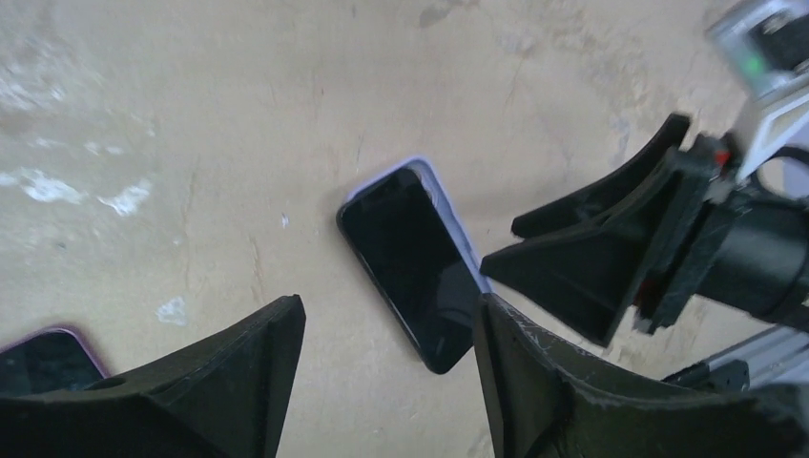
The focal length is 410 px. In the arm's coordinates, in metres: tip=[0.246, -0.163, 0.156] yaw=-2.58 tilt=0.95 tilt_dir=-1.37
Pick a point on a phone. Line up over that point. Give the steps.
Phone: at (397, 221)
Going straight down, the gripper lands at: (303, 276)
Error right in the picture ≈ 0.063 m
Error up in the picture ≈ 0.037 m
Picture right, in the arm's axes = (cos(yaw), sin(yaw)) = (cos(-2.58), sin(-2.58)) = (-0.846, -0.533)
Picture up, in the arm's axes = (-sin(yaw), cos(yaw)) = (0.533, -0.846)
Move = error right × picture right + error up × picture up = 0.063 × (-0.846, -0.533) + 0.037 × (0.533, -0.846) = (-0.034, -0.065) m
Target = tip + move = (0.246, -0.163) + (-0.034, -0.065) = (0.212, -0.228) m
Distance to move = √((-0.034)² + (-0.065)²) = 0.073 m
Lined up before moving (within 0.02 m)? 0.073 ≥ 0.02, so no
